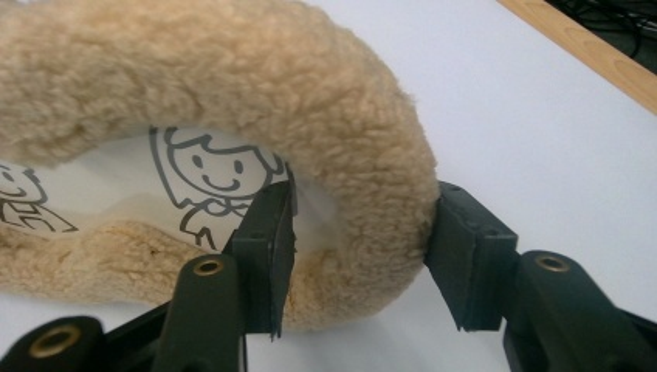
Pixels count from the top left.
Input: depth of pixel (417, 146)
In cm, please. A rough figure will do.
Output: 8
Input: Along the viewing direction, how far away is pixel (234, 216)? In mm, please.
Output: 112
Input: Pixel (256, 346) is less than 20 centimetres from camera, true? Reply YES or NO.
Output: YES
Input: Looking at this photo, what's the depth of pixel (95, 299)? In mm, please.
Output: 129
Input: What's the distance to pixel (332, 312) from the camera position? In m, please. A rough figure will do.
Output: 0.11
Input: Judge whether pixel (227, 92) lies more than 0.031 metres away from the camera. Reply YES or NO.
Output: YES
